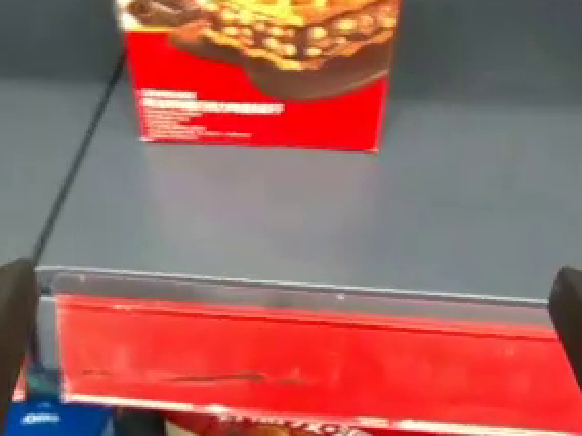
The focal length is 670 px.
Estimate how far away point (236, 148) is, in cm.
28.8
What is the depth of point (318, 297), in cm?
23.8
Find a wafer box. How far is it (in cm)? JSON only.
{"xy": [259, 39], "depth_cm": 26.0}
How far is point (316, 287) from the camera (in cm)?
23.9
